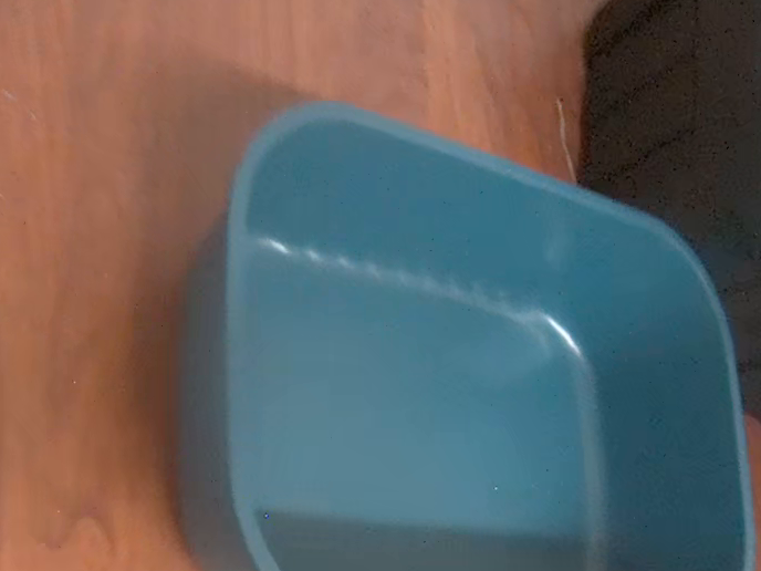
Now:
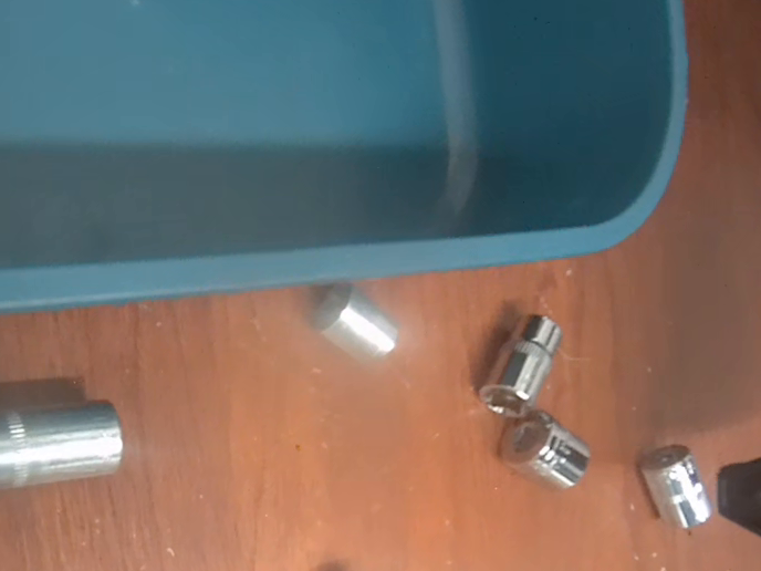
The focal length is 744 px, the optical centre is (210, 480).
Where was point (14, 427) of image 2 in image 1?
out of view
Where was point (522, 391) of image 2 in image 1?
out of view
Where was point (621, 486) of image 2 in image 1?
out of view
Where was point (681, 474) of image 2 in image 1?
out of view
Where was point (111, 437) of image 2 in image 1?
out of view
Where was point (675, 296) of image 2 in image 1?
out of view
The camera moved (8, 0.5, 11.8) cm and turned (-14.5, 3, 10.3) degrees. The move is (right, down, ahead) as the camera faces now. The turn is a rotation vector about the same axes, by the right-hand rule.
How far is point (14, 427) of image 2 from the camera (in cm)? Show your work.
In image 1: out of view, so can't triangulate
Depth ~ 16.3 cm
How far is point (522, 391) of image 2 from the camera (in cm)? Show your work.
In image 1: out of view, so can't triangulate
Depth ~ 24.1 cm
